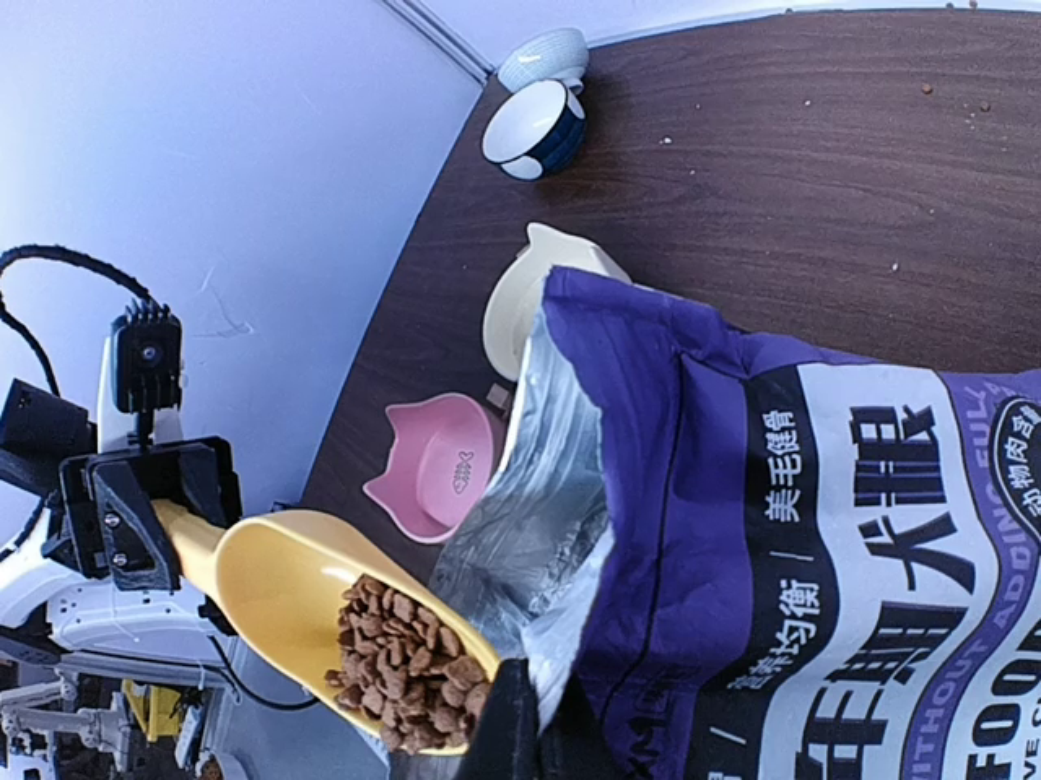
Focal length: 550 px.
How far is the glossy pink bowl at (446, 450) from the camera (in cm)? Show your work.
Real size: about 12.7 cm
Edges: (408, 536), (456, 394)
Size in pixels = sqrt((456 - 408)^2 + (536 - 394)^2) = 150 px
Depth = focal length * real size / size in pixels = 550 * 12.7 / 150 = 46.6 cm
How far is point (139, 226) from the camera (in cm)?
51.4
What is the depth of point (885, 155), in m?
0.33
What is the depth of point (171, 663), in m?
0.61
